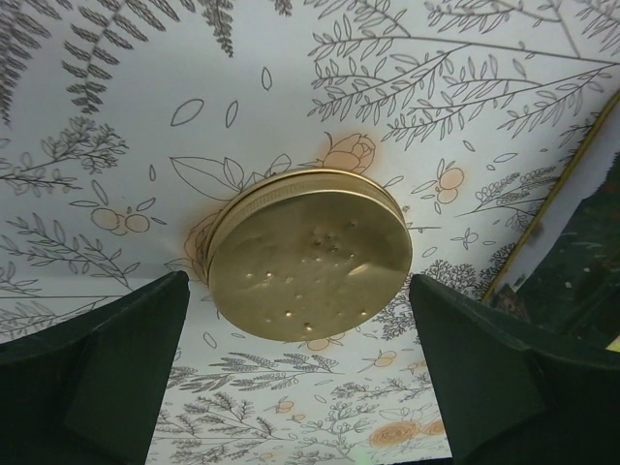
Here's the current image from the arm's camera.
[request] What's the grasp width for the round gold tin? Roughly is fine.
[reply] 8 cm
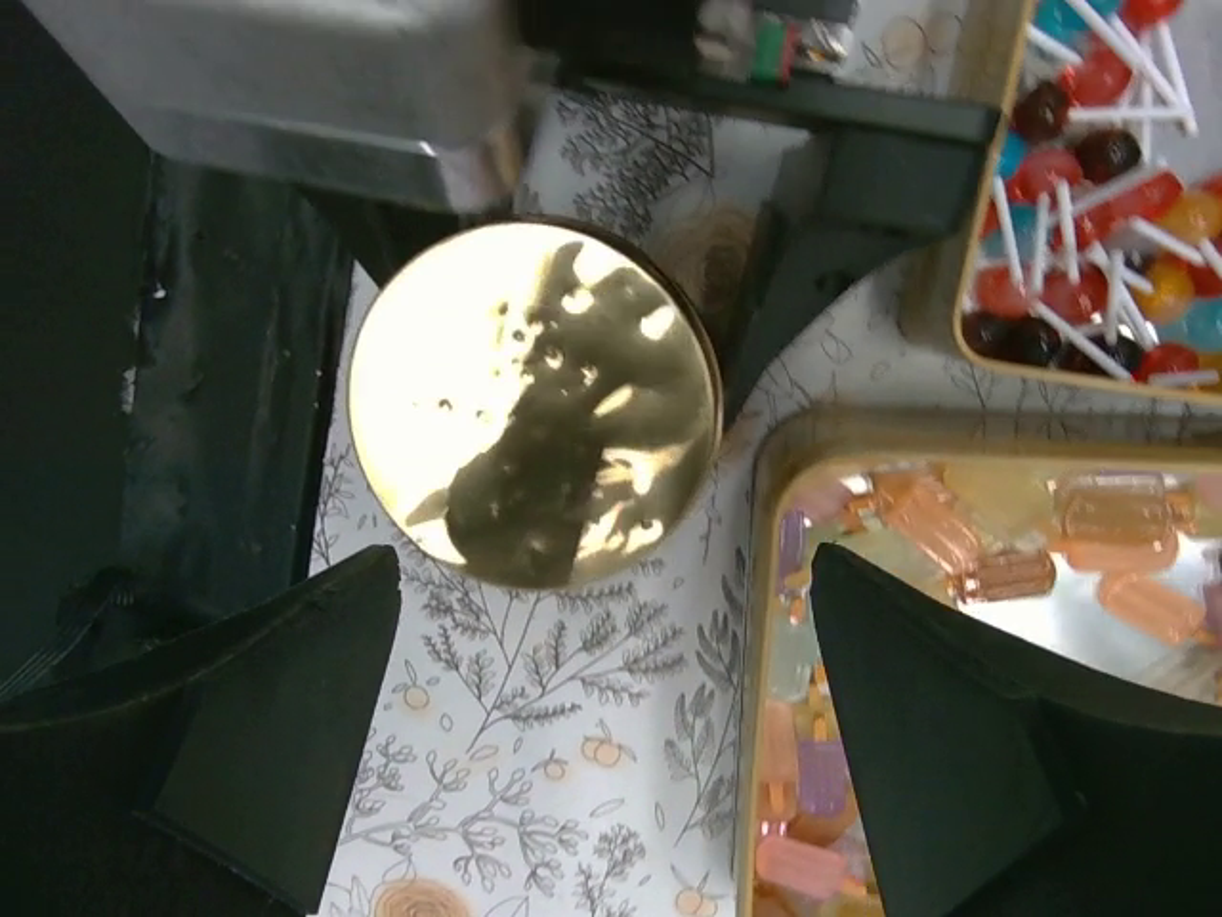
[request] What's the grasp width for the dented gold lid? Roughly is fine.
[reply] 8 cm
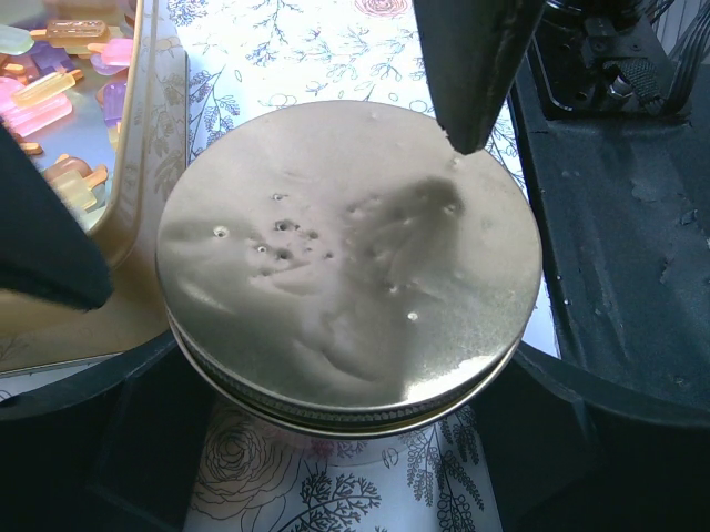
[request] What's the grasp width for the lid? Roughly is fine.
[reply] 8 cm
